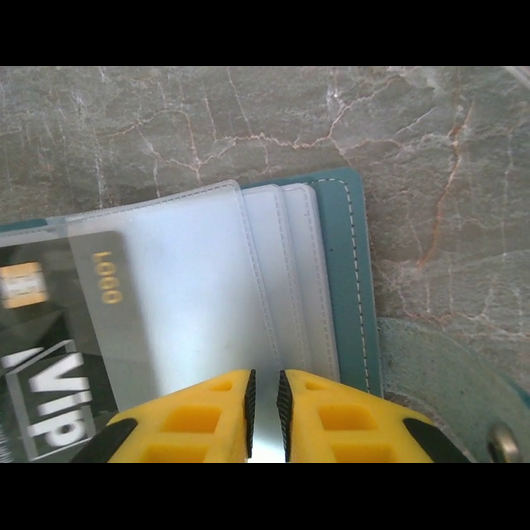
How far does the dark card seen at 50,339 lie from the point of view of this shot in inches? 3.6 inches
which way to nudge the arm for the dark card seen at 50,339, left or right left
